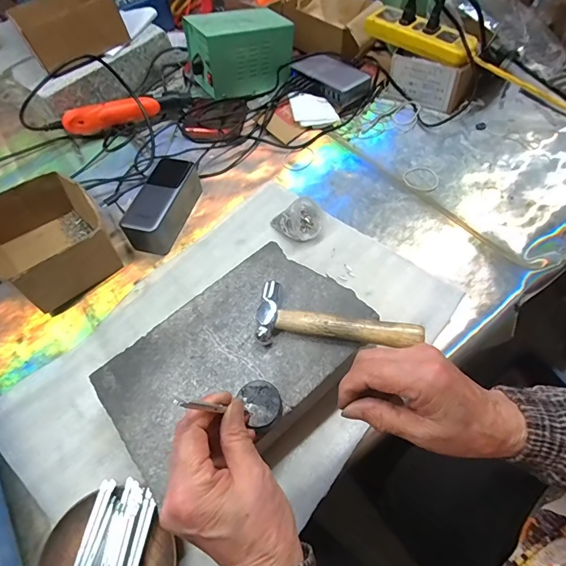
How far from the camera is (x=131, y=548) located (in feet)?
1.055

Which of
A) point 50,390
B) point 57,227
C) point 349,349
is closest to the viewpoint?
point 349,349

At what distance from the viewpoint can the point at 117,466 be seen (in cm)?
37.3

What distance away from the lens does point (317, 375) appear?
34.3cm

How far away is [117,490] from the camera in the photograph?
0.346 metres

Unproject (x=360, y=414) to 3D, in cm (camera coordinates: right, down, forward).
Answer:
(5.5, 9.4, 27.6)

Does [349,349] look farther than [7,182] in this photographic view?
No

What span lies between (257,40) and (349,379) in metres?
0.580

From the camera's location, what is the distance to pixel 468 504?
1.432 feet

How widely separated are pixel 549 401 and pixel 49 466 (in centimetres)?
43.6

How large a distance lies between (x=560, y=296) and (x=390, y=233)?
0.755 m

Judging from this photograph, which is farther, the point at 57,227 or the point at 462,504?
the point at 57,227

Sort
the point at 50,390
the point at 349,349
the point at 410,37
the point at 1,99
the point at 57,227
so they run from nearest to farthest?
the point at 349,349
the point at 50,390
the point at 57,227
the point at 410,37
the point at 1,99

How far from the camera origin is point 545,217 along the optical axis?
0.496 meters

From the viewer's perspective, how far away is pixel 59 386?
0.414 meters

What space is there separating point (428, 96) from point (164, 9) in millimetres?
566

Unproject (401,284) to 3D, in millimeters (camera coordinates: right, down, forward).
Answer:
(138, 2, 450)

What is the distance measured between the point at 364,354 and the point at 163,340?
0.639ft

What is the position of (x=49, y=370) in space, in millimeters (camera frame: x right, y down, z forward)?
(-255, 95, 423)

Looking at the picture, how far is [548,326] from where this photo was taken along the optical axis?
0.923 metres

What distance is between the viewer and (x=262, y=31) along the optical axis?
24.05 inches

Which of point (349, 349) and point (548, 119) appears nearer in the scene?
point (349, 349)

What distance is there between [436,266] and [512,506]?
276 millimetres
